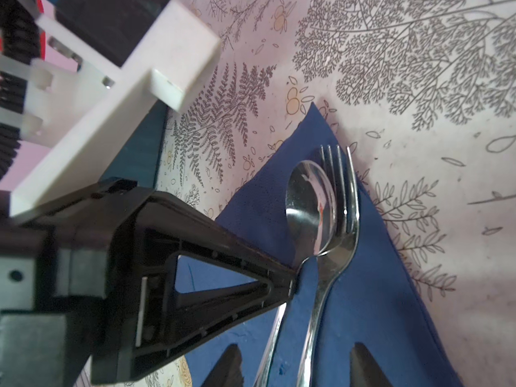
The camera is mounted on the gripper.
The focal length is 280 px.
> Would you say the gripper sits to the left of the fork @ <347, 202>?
Yes.
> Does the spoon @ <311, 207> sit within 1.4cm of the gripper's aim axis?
No.
